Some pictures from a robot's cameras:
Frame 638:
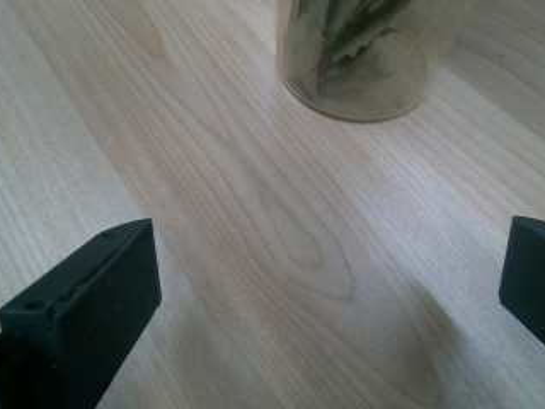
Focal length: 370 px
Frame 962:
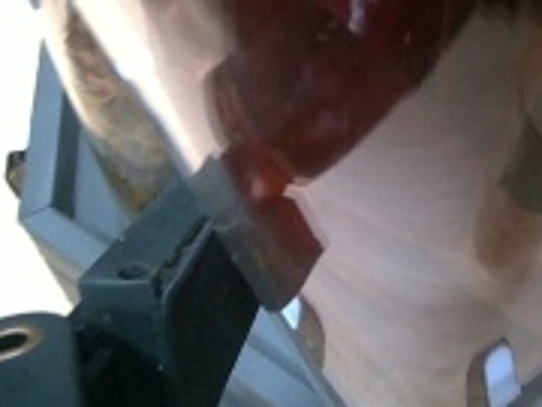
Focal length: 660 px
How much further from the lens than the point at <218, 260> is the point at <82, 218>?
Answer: Just about 15.2 cm.
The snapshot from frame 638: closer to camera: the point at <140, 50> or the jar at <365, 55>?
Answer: The jar at <365, 55> is nearer the lens.
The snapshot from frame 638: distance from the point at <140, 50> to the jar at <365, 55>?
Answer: It comes to 9.5 cm.
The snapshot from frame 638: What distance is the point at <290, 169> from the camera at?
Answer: It's 13.0 cm away.
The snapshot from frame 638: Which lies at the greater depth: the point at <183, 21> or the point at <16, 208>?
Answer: the point at <183, 21>
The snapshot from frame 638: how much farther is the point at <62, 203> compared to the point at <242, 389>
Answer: The point at <62, 203> sits 2.4 cm further back.
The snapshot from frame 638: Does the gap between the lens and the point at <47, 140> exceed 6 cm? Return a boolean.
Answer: True
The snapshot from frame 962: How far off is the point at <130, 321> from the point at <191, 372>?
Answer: I get 1.1 cm.
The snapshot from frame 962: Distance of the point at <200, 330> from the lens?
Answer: Its depth is about 8.2 cm.
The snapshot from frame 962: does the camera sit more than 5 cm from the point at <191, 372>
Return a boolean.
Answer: True
